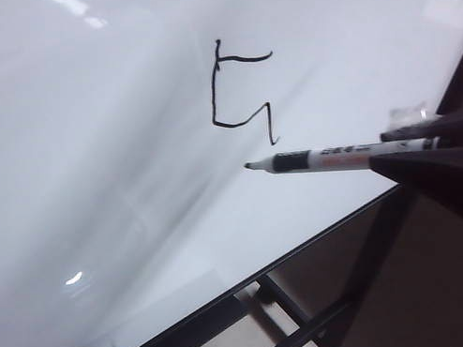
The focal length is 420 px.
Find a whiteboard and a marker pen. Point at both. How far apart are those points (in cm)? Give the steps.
Whiteboard: pixel (53, 149), depth ≈ 24.4 cm
Marker pen: pixel (351, 157), depth ≈ 25.5 cm
Gap in the image plane ≈ 17.5 cm
Depth gap = 25.5 - 24.4 = 1.1 cm
Distance = √(gap in the image plane² + depth gap²) = √(17.5² + 1.1²) = 17.5 cm
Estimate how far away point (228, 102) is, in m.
0.303
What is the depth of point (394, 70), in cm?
41.2
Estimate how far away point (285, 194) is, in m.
0.437
